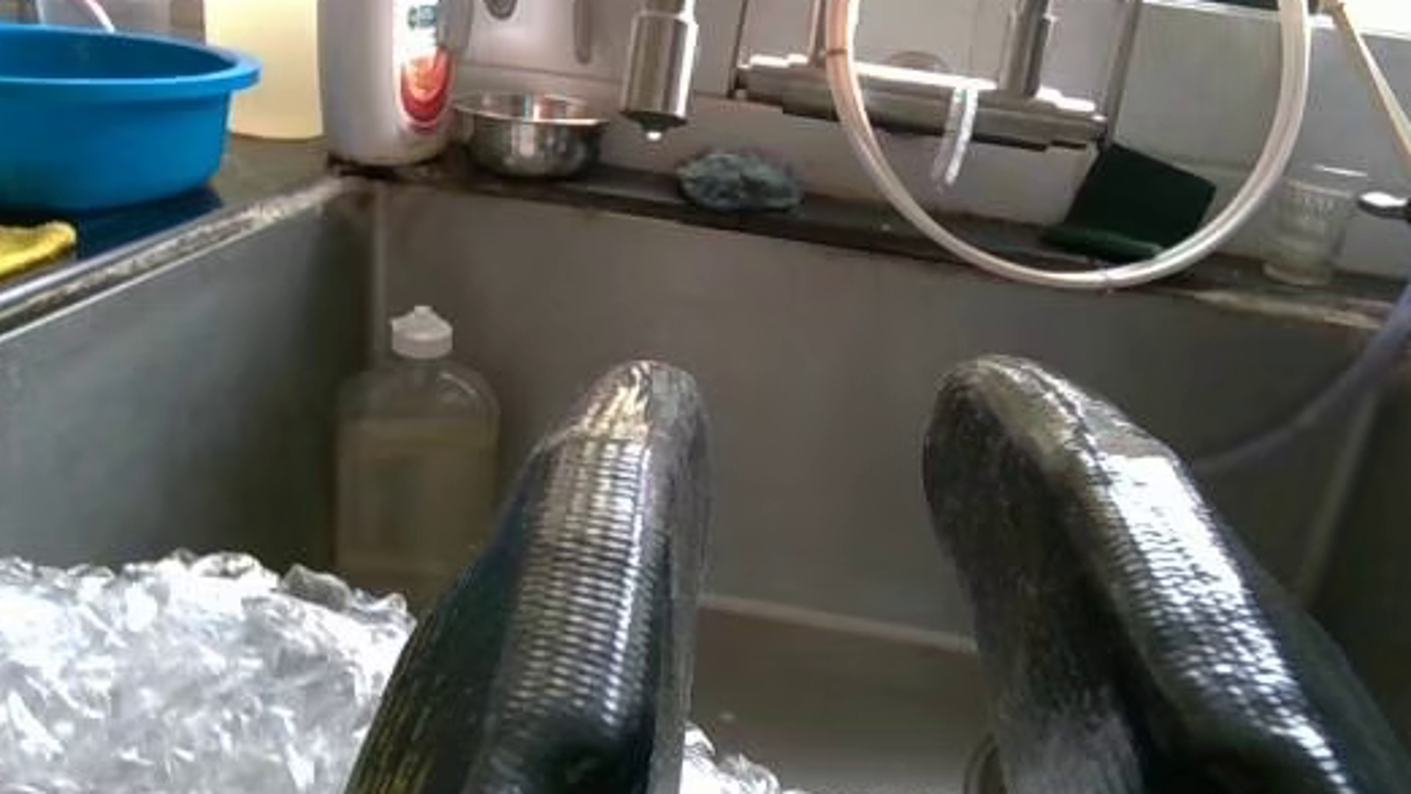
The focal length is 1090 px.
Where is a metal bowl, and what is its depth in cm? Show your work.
Location: (526, 136)
Edge pixels: (470, 132), (600, 141)
Apparent span = sqrt((600 - 470)^2 + (141 - 132)^2) = 130 px
Actual span: about 6.8 cm
Distance from the camera = focal length * actual span / apparent span = 1090 * 6.8 / 130 = 57.0 cm
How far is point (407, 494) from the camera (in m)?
0.559
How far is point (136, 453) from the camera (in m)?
0.405
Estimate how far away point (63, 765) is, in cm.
12.1
